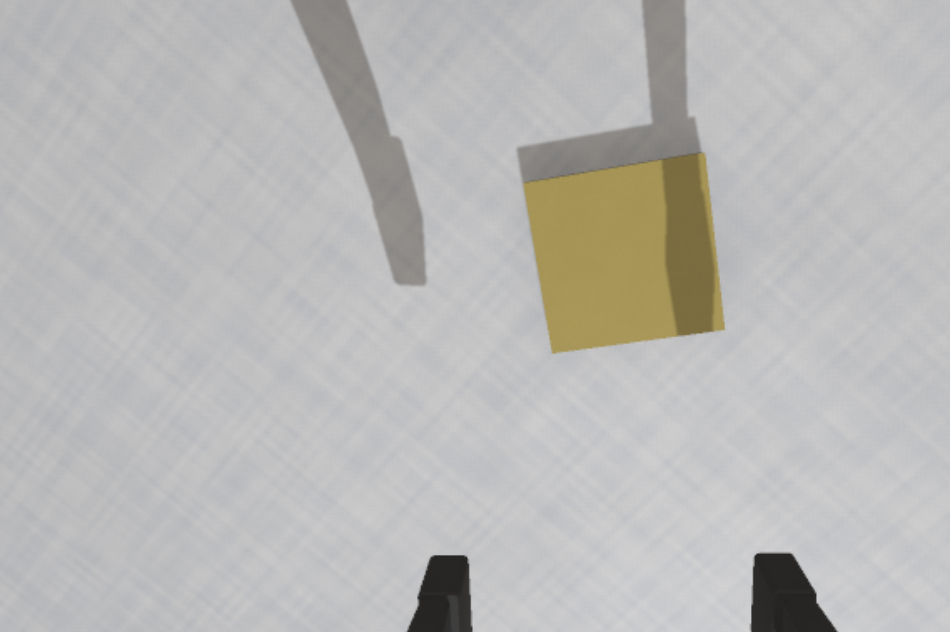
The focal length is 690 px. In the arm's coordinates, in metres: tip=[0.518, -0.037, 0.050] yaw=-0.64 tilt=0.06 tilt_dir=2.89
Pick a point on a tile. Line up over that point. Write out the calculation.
Tile: pixel (626, 254)
Spot straight below the gripper: (606, 487)
Offset right in the picture ≈ 0.005 m
Offset up in the picture ≈ 0.070 m
Picture right, in the arm's axes = (cos(yaw), sin(yaw)) = (cos(-0.64), sin(-0.64)) = (0.802, -0.597)
Picture up, in the arm's axes = (-sin(yaw), cos(yaw)) = (0.597, 0.802)
Move = offset right · picture right + offset up · picture up = 0.005 · (0.802, -0.597) + 0.070 · (0.597, 0.802) = (0.046, 0.053) m
Target = tip + move = (0.518, -0.037) + (0.046, 0.053) = (0.564, 0.016) m
Length of the move = √(0.046² + 0.053²) = 0.070 m
Lined up before moving (within 0.02 m)? 0.070 ≥ 0.02, so no
